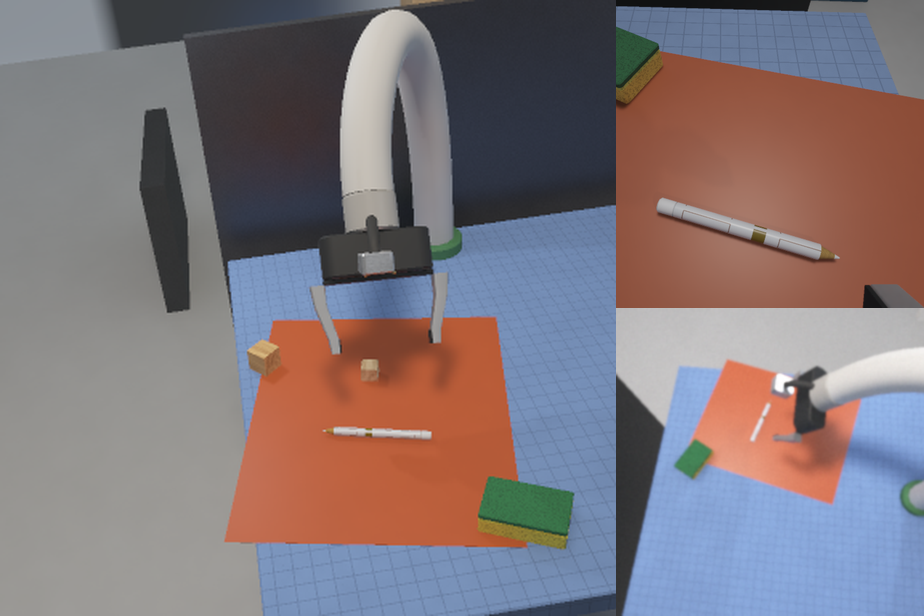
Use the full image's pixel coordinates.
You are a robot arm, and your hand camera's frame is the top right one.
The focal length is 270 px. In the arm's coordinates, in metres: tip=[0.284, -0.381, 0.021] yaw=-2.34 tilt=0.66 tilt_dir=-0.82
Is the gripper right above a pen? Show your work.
Pen: at (744, 230)
Spot straight below the gripper: (709, 305)
Gap right in the picture ~ 0.023 m
Gap up in the picture ~ 0.046 m
Picture right, in the arm's axes = (cos(yaw), sin(yaw)) = (cos(-2.34), sin(-2.34)) = (-0.696, -0.718)
Picture up, in the arm's axes = (-sin(yaw), cos(yaw)) = (0.718, -0.696)
Move = gap right * picture right + gap up * picture up = 0.023 * (-0.696, -0.718) + 0.046 * (0.718, -0.696) = (0.017, -0.049) m
Goal = tip + move = (0.284, -0.381) + (0.017, -0.049) = (0.301, -0.430) m
Length of the move = sqrt(0.017**2 + (-0.049)**2) = 0.052 m
Lined up (within 0.02 m)? 0.052 >= 0.02, so no
